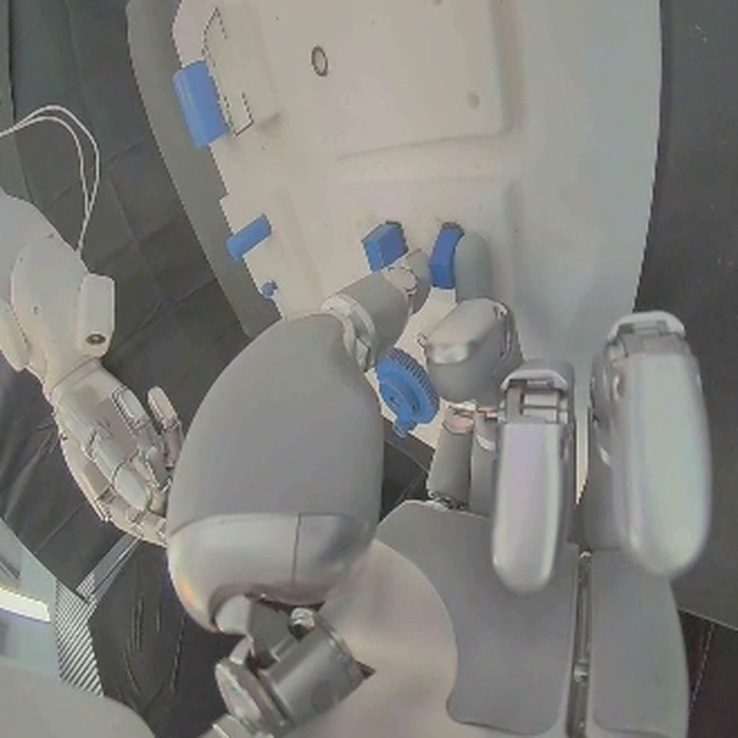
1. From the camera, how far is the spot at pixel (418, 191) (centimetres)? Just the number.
12.6
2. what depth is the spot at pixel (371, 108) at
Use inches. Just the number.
4.5
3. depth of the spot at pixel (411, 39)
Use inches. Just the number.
3.3
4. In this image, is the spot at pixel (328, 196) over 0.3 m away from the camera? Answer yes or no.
no
